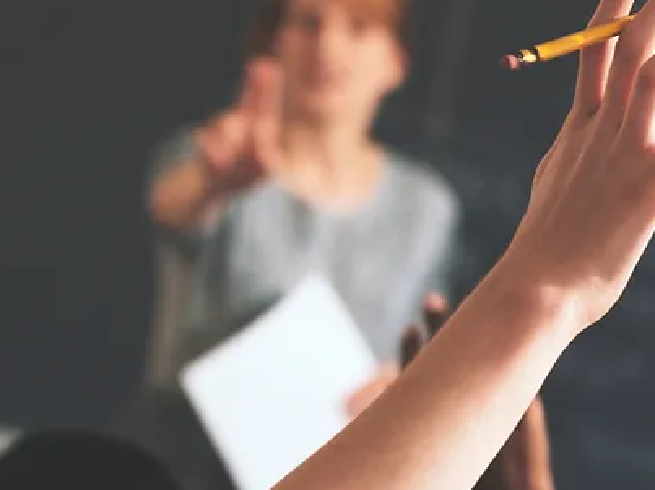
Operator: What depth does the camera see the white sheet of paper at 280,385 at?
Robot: Maybe 173.8 centimeters.
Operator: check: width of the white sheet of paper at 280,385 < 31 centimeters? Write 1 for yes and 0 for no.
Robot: 1
